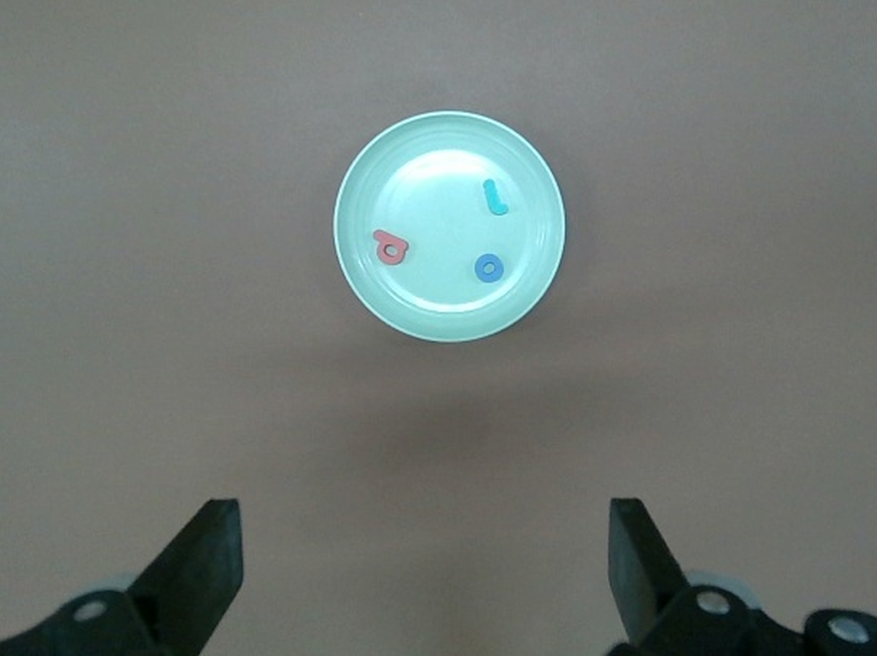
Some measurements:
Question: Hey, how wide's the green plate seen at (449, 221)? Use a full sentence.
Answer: The real width of the green plate seen at (449, 221) is roughly 19.5 cm.

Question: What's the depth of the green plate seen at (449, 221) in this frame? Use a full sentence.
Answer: The distance from the camera to the green plate seen at (449, 221) is 55.1 cm.

